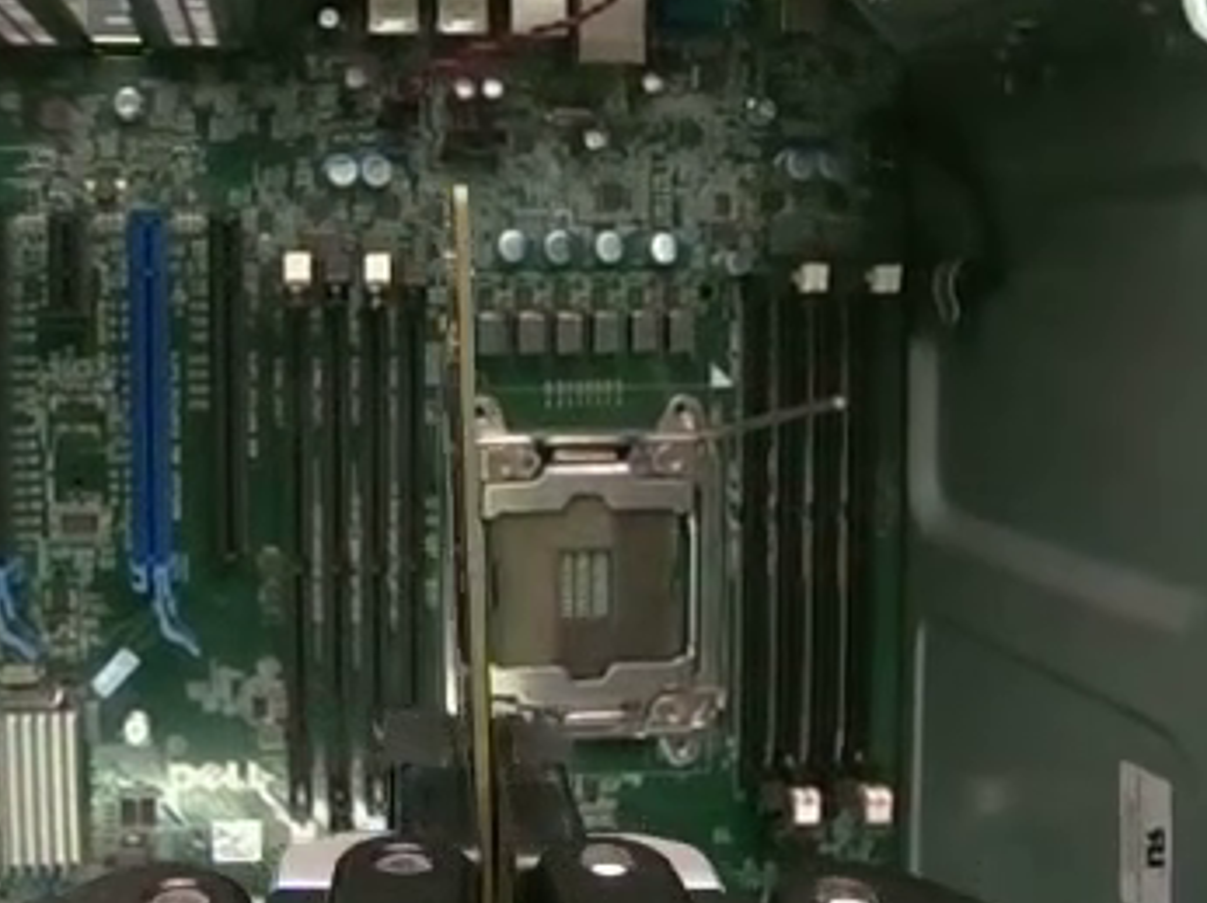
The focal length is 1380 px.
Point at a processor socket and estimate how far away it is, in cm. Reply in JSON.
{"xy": [601, 521], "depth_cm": 37.5}
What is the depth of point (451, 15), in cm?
35.4
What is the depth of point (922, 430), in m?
0.384
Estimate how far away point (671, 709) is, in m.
0.378
